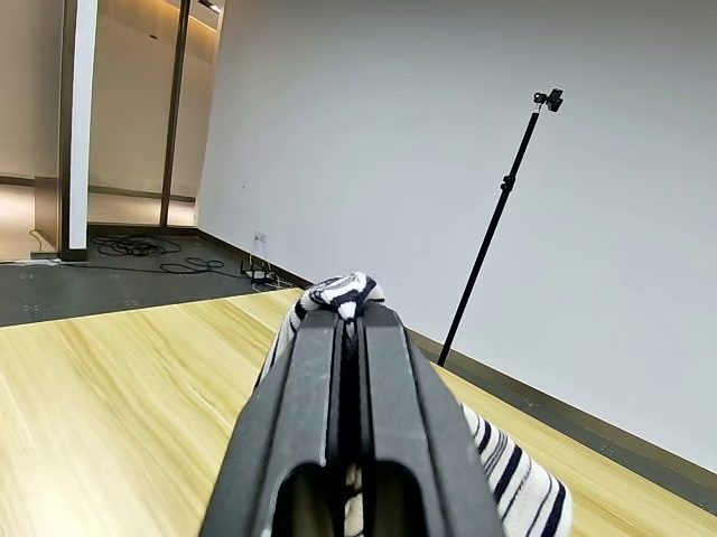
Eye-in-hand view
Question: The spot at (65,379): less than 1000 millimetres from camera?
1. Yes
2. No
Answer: 1

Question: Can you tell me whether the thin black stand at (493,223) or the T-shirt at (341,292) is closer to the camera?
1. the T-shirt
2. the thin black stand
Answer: 1

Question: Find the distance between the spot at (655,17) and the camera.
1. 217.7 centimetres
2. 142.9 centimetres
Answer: 2

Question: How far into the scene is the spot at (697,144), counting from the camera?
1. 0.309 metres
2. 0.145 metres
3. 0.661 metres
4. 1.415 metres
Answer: 4

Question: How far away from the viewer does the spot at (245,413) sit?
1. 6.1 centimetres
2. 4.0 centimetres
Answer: 1

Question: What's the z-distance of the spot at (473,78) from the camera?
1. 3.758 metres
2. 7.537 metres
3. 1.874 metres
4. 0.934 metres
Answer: 3

